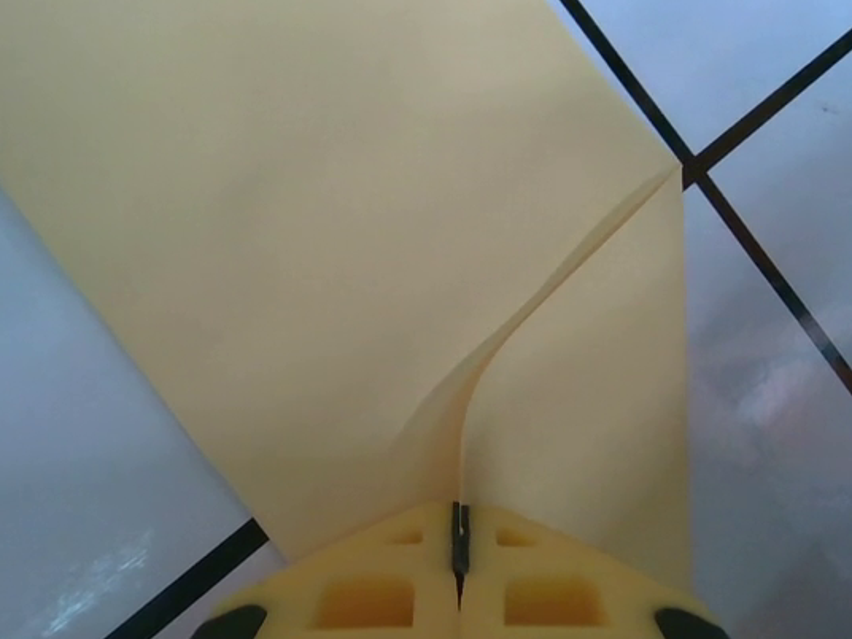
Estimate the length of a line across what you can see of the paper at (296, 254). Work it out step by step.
Physical size: about 10.4 cm
Opposite edges: (56, 254), (679, 254)
Size in the image = 679 - 56 = 623 px
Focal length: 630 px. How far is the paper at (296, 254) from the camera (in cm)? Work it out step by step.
Depth = focal length * physical size / size in the image = 630 * 10.4 / 623 = 10.5 cm
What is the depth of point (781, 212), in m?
0.130
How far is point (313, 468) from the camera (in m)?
0.092
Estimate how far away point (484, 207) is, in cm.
10.9
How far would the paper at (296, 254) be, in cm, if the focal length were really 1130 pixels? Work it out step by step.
Depth = focal length * physical size / size in the image = 1130 * 10.4 / 623 = 18.9 cm
